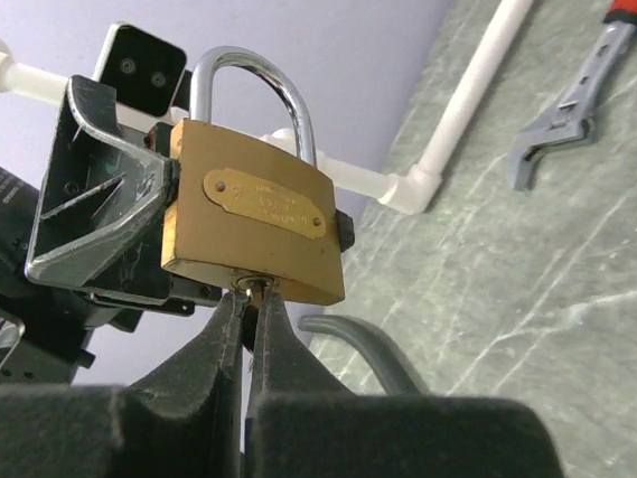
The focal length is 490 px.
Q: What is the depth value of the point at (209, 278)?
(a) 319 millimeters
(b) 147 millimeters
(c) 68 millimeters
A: b
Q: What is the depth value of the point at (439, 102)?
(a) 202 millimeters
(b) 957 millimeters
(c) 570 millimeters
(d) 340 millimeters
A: c
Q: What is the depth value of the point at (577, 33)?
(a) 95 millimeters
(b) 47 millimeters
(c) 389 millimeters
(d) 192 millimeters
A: c
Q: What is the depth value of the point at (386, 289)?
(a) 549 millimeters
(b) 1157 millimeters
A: a
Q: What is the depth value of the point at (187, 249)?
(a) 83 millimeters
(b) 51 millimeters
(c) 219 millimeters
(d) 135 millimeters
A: d
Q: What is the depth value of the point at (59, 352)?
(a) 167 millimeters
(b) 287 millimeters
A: b
